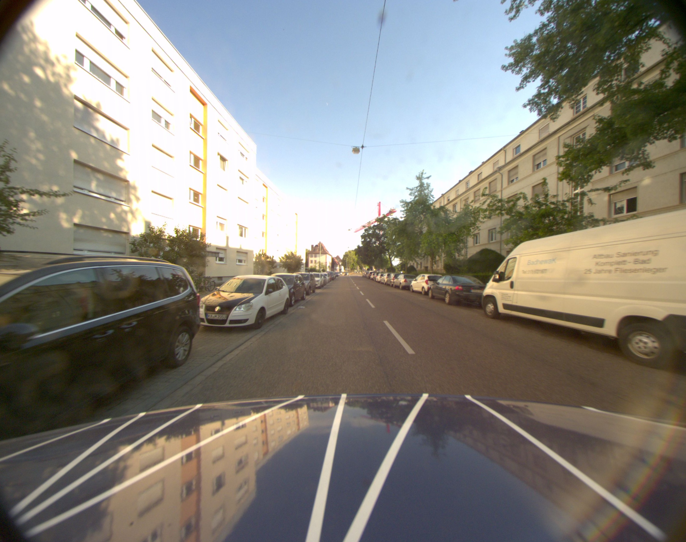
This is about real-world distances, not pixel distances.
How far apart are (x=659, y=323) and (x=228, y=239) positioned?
24785 mm

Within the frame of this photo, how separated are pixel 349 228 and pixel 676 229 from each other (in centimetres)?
4321

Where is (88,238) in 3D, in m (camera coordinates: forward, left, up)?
(11.18, 11.86, 1.63)

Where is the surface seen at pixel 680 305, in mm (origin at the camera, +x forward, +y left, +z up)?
(3423, -4781, -456)

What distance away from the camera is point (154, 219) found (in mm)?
14449

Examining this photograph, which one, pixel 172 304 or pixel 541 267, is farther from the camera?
pixel 541 267

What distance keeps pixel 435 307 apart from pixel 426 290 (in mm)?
5649

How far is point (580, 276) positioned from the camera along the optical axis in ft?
16.1

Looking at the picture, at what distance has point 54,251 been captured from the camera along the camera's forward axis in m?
9.79

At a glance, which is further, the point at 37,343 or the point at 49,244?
the point at 49,244

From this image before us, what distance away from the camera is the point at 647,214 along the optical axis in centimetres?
1451

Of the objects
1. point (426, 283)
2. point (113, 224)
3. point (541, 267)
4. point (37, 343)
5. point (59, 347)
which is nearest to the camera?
point (59, 347)

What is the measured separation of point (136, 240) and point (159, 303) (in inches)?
526

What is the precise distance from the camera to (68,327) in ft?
8.14

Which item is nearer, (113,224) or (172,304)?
(172,304)

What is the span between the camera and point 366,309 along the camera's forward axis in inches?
412

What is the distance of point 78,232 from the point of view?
10771 mm

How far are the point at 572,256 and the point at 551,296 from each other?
3.25ft

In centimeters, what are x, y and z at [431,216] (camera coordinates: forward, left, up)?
(2547, -920, 604)

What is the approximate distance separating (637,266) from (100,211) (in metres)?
18.3

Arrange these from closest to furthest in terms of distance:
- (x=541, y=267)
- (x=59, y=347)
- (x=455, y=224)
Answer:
(x=59, y=347), (x=541, y=267), (x=455, y=224)

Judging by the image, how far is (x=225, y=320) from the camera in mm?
6996

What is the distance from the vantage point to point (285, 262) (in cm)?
4006
